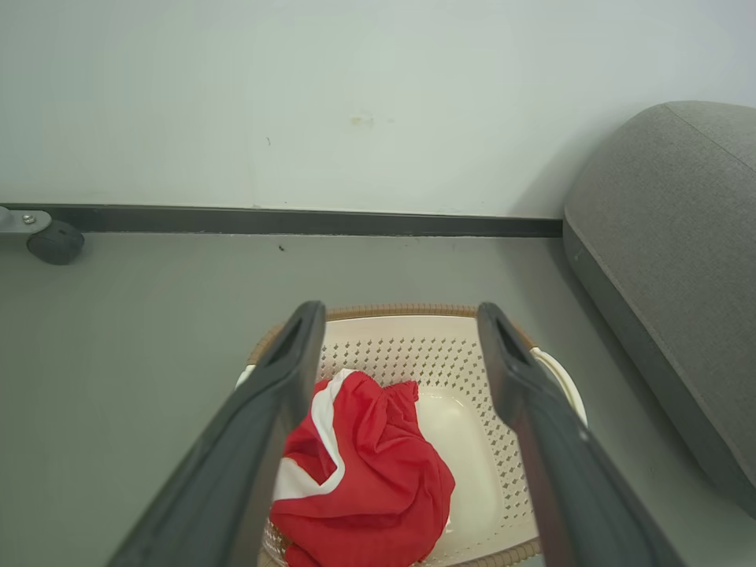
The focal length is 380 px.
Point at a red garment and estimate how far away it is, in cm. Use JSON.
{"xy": [372, 522], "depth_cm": 35.0}
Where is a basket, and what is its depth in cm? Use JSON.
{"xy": [397, 341], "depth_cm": 42.8}
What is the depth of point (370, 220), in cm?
64.9
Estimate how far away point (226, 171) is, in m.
0.535
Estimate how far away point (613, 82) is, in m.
0.544
